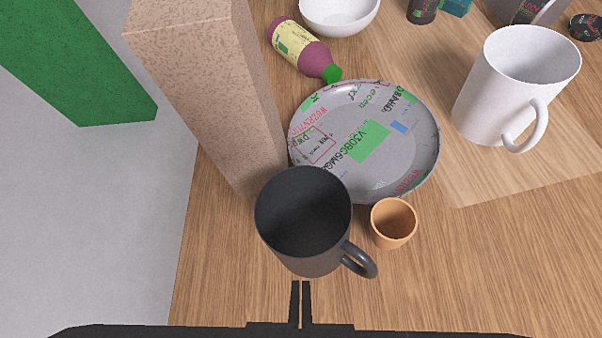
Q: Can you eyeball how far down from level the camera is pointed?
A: Roughly 61°.
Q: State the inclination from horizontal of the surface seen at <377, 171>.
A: Roughly 0°.
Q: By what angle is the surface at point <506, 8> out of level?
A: Roughly 90°.
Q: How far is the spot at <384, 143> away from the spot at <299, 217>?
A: Roughly 15.6 cm.
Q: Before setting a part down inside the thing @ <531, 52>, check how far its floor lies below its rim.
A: Roughly 10.6 cm.
